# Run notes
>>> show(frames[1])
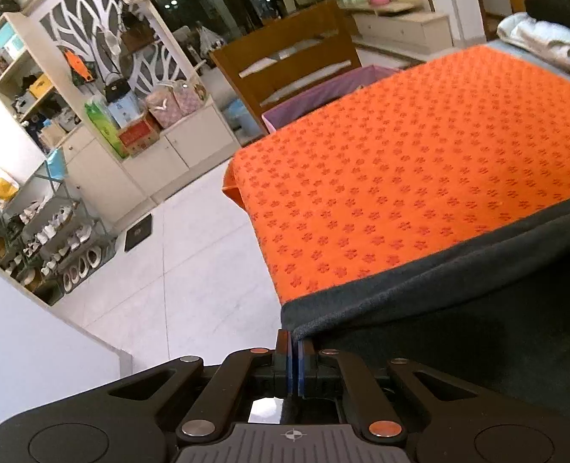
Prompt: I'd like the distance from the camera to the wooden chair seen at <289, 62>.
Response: approximately 876 millimetres

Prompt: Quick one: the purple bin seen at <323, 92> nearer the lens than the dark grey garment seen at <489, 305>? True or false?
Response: false

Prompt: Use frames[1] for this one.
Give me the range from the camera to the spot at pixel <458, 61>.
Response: approximately 469 millimetres

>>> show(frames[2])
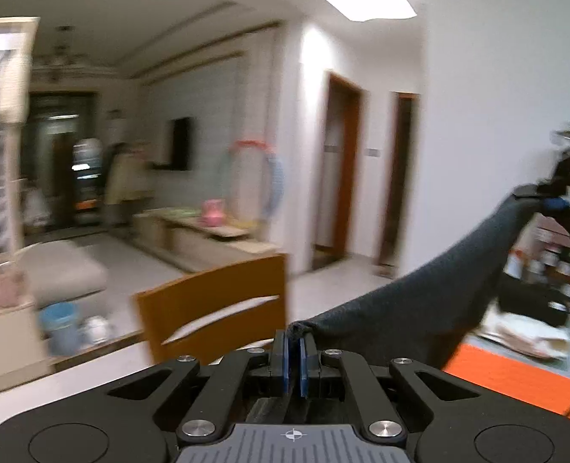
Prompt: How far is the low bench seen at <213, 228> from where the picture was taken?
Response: approximately 3043 millimetres

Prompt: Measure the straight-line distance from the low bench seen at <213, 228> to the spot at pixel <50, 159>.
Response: approximately 3159 millimetres

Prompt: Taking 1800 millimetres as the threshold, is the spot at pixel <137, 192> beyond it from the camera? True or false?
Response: true

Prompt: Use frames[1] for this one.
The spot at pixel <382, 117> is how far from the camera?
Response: approximately 430 millimetres

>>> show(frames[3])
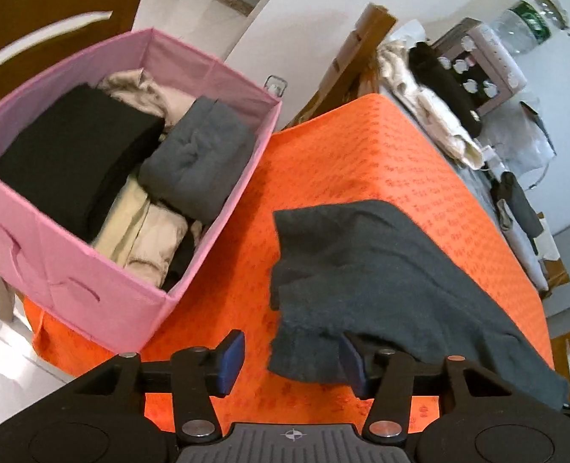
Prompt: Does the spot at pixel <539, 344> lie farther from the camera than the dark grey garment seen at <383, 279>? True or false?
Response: true

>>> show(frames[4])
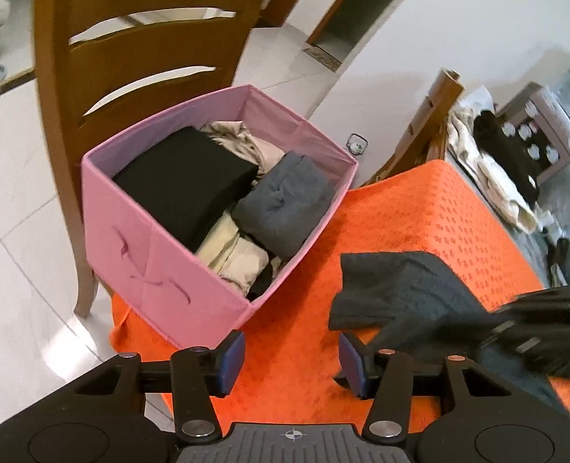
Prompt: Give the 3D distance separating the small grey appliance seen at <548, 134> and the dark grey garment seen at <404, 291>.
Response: approximately 980 millimetres

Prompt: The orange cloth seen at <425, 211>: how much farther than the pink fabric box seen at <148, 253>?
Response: approximately 88 millimetres

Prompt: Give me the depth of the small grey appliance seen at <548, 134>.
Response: approximately 764 millimetres

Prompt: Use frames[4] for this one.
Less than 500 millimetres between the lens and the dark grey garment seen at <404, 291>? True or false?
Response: true

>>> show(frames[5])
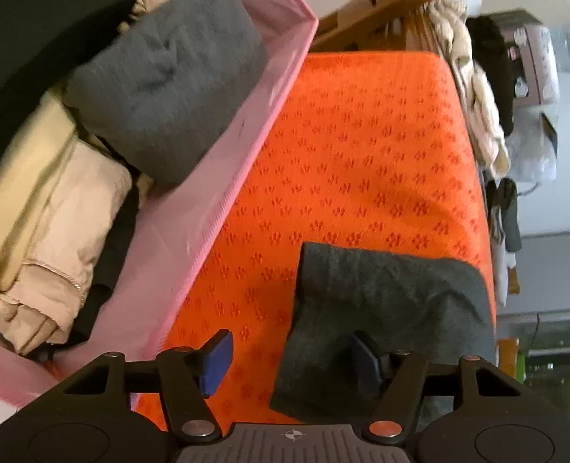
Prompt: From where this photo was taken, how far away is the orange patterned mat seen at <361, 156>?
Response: approximately 264 millimetres

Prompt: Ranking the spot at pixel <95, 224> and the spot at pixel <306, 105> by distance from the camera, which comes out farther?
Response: the spot at pixel <306, 105>

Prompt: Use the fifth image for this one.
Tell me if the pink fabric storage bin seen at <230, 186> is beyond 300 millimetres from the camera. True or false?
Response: false

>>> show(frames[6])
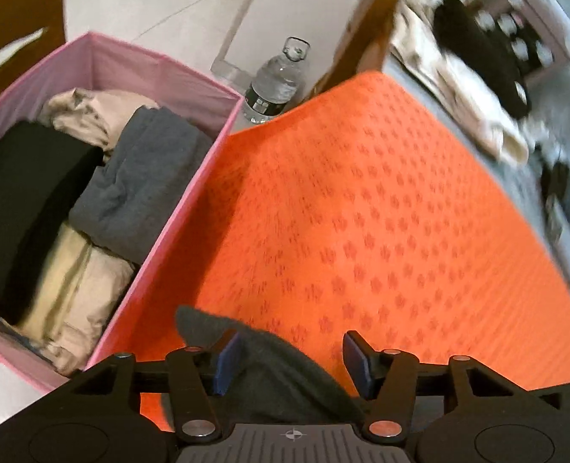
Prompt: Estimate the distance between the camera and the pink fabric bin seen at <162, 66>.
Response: approximately 373 millimetres

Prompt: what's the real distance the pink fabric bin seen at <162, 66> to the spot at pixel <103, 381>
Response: approximately 417 millimetres

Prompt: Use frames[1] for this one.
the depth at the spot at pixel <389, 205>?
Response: approximately 313 millimetres

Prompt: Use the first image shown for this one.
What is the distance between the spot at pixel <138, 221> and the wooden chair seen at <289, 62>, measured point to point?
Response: approximately 1862 millimetres

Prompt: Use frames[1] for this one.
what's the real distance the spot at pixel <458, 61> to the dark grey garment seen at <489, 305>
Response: approximately 493 millimetres

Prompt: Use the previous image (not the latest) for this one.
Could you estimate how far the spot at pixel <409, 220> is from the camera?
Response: approximately 200 millimetres

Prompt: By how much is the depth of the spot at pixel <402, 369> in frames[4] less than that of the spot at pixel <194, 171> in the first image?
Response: 2183 millimetres

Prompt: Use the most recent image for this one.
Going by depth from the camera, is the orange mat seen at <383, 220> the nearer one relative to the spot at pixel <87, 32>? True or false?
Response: true

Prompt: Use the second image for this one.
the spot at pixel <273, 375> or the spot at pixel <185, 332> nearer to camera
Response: the spot at pixel <273, 375>

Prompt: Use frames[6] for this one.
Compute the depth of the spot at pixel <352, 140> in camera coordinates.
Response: approximately 285 millimetres

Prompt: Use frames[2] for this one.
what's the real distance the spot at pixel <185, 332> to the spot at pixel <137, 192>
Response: approximately 4090 millimetres

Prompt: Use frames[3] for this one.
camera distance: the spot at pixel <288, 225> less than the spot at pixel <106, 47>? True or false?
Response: true

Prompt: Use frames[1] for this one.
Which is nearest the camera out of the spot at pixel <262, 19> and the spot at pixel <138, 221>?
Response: the spot at pixel <138, 221>

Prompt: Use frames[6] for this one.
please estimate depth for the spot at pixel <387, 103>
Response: approximately 329 millimetres

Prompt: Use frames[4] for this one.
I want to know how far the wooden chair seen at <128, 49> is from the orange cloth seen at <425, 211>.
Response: approximately 470 millimetres

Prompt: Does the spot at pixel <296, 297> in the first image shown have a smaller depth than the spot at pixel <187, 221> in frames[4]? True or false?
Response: true

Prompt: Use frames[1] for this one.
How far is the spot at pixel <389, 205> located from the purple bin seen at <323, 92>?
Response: approximately 703 millimetres

